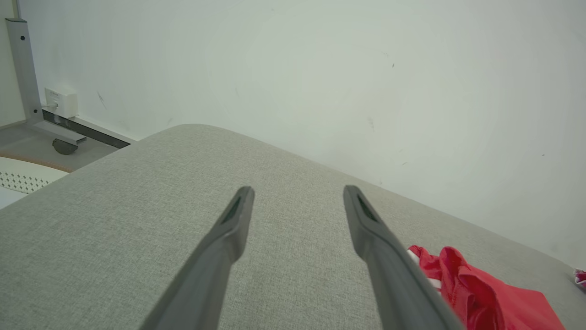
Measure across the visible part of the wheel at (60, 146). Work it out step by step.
Real span ≈ 6.8 cm
Edge pixels: (52, 144), (74, 151)
Apparent span = √((74 − 52)² + (151 − 144)²) = 23 px
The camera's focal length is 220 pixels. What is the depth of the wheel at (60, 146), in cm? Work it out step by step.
Depth = focal length × real span / apparent span = 220 × 6.8 / 23 = 65.0 cm
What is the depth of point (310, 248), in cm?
23.8
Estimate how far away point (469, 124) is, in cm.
57.4
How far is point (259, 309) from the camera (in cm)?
17.5
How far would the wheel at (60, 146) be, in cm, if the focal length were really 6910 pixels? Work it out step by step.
Depth = focal length × real span / apparent span = 6910 × 6.8 / 23 = 2043.0 cm
